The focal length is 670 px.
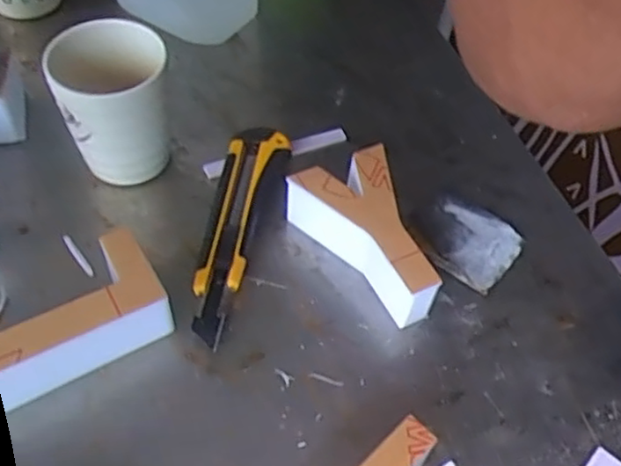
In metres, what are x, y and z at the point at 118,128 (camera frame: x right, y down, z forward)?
(-0.119, -0.064, 0.411)

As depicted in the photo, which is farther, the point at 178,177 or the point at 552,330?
the point at 178,177

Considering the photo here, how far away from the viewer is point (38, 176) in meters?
0.48

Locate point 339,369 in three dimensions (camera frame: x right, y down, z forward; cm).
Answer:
(1.7, 8.1, 39.3)

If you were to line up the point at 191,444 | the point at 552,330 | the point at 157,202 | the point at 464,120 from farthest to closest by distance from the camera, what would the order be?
1. the point at 464,120
2. the point at 157,202
3. the point at 552,330
4. the point at 191,444

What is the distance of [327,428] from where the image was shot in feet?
1.22

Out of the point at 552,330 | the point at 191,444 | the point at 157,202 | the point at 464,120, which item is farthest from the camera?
the point at 464,120

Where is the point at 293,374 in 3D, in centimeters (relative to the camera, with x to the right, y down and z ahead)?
(-1.0, 8.3, 38.9)

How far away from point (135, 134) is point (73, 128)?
1.62 inches

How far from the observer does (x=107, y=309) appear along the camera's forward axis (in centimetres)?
36.0

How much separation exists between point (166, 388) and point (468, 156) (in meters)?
0.27

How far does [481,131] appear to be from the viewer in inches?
20.01

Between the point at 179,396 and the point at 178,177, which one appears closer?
the point at 179,396

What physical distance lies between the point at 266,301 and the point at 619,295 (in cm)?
22.8

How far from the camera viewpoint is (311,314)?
414 mm

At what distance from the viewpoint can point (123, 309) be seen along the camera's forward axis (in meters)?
0.36

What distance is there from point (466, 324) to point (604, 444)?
0.10m

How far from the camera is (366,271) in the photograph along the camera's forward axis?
0.44m

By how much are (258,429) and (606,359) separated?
0.705 ft

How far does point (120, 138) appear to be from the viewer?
0.42 metres

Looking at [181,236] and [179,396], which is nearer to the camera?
[179,396]

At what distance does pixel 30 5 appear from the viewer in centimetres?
57.0

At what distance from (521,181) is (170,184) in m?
0.25
